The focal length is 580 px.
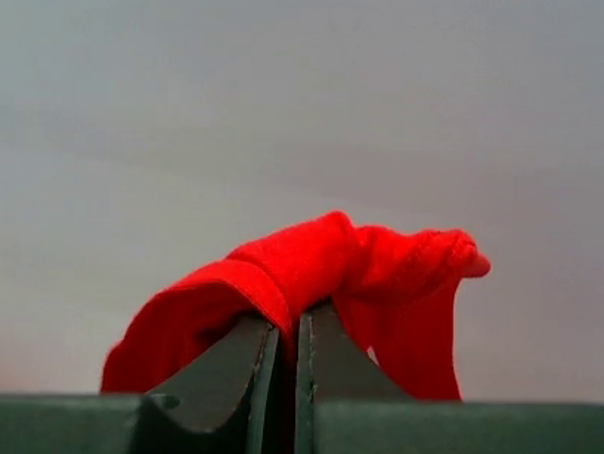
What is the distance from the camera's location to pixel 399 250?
14.1 centimetres

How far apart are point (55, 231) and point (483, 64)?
0.536 metres

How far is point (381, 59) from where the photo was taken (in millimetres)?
473

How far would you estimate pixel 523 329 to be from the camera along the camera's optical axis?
510 mm

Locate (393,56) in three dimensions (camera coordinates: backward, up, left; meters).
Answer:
(-0.468, 0.138, -0.075)

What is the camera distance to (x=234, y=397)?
76mm

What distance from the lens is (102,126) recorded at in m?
0.621

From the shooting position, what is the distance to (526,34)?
1.381 ft

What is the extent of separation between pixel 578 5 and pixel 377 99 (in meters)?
0.165

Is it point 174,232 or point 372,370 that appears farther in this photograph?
point 174,232

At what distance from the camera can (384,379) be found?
8.5 cm

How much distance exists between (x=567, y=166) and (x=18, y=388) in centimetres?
82.8

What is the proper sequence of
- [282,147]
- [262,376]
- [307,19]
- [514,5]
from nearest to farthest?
1. [262,376]
2. [514,5]
3. [307,19]
4. [282,147]

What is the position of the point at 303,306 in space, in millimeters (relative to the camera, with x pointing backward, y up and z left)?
(-118, -16, 0)

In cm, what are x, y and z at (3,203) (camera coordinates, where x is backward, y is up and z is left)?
(-73.5, 3.0, 37.4)

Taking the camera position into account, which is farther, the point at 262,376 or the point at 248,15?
the point at 248,15

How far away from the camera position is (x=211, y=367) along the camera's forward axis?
0.089 meters

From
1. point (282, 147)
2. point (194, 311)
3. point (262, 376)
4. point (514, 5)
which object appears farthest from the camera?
point (282, 147)

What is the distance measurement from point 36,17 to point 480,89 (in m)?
0.453

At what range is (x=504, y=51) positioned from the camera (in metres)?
0.432

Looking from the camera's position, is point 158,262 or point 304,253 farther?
point 158,262

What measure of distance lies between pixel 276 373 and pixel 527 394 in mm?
514

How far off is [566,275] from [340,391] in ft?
1.488
